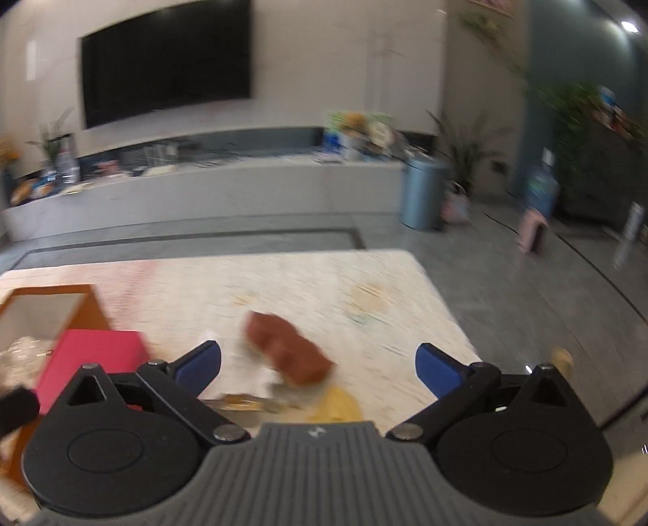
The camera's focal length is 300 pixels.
the surface at x=199, y=213 depth beyond the surface at x=358, y=281 (cm): 115
distance between the surface at x=529, y=124 and the surface at x=199, y=213 (cm): 245
closer one (the surface at x=529, y=124, the surface at x=91, y=117): surface at x=91, y=117
the surface at x=471, y=151 camera range (cm): 167
farther one between the surface at x=211, y=258 and the surface at x=540, y=124: surface at x=540, y=124
